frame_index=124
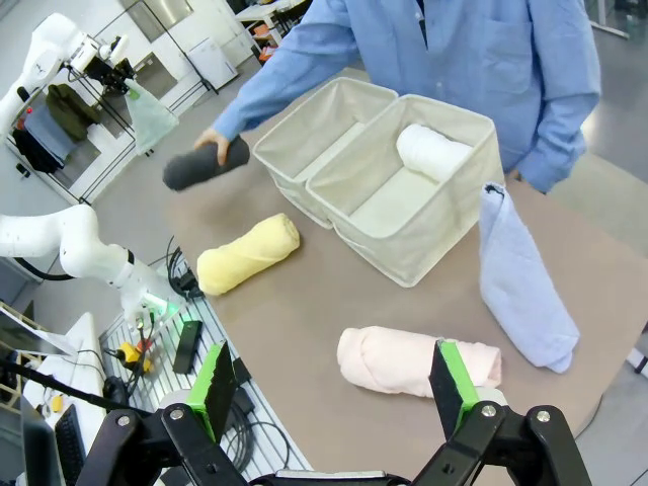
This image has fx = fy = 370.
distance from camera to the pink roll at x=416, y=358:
0.45m
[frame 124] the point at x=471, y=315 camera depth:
0.53m
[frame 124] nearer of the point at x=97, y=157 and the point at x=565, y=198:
The point at x=565, y=198
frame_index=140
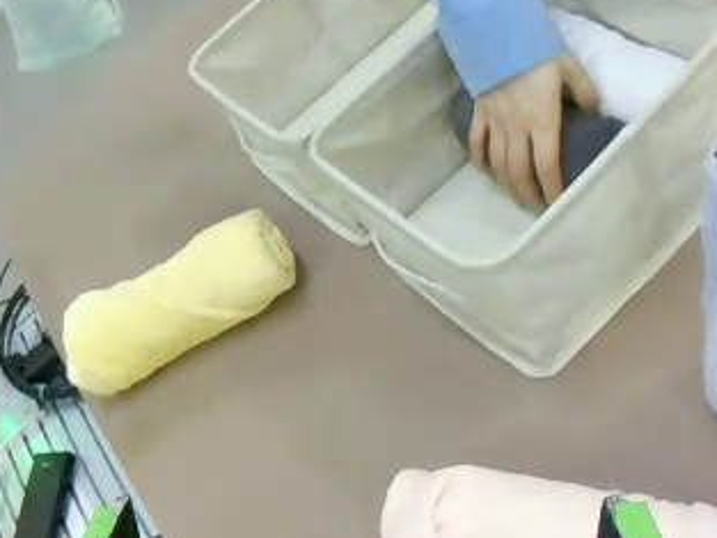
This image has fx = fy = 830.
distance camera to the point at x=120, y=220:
0.93m
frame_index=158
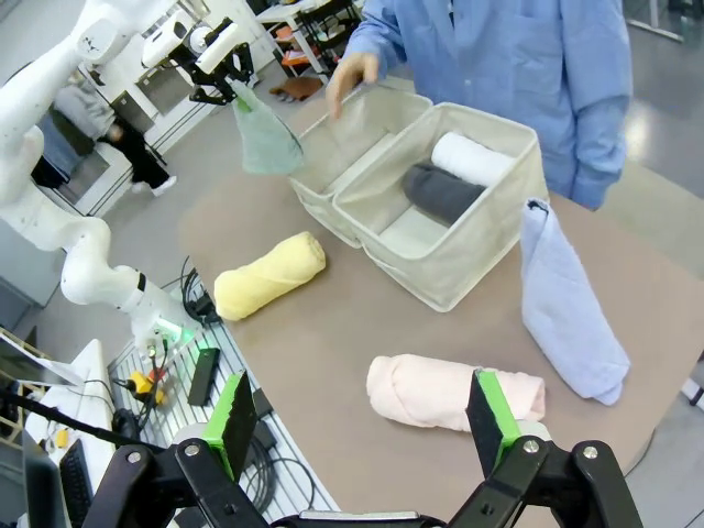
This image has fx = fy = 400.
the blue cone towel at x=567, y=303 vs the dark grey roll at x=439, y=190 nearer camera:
The blue cone towel
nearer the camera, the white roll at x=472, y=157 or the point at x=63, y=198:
The white roll at x=472, y=157
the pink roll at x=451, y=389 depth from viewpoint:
0.45m
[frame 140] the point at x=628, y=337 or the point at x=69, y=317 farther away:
The point at x=69, y=317
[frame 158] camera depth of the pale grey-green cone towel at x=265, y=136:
0.65m
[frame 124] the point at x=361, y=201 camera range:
0.73m
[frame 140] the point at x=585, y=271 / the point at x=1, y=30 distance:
4.04m
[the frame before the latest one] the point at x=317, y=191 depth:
0.73m
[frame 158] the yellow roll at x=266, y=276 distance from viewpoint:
0.71m
